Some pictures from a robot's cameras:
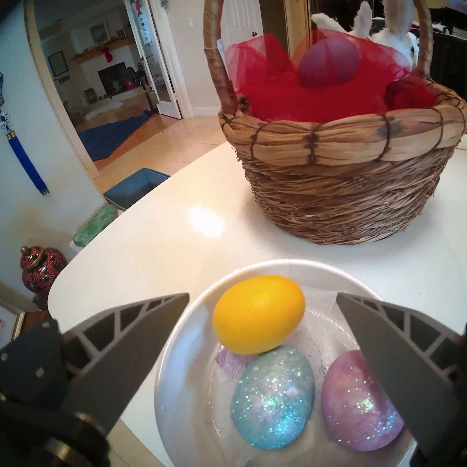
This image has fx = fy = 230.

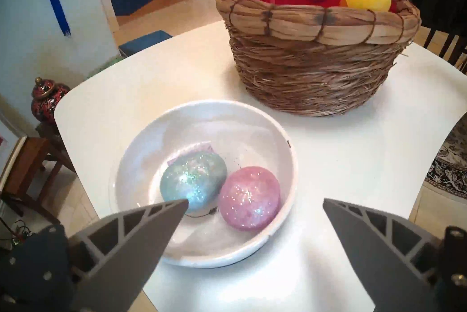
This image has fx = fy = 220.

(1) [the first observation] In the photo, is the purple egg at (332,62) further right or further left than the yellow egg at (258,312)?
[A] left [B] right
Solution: [B] right
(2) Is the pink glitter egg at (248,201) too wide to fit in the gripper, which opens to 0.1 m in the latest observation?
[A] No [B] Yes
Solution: [A] No
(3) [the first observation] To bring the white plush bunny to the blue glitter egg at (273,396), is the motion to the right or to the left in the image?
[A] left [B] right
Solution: [A] left
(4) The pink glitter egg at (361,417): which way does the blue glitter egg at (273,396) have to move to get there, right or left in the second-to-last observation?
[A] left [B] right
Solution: [B] right
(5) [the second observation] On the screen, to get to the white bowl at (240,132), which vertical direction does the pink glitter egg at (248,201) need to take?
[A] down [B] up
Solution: [B] up
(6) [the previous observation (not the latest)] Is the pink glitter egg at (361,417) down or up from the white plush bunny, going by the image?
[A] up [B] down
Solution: [B] down
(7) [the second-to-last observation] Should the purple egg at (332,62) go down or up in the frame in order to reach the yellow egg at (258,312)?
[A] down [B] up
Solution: [A] down
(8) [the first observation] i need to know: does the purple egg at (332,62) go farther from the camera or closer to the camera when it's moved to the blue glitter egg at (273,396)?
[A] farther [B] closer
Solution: [B] closer
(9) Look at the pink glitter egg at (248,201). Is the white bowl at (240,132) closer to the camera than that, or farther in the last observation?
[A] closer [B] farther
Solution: [B] farther
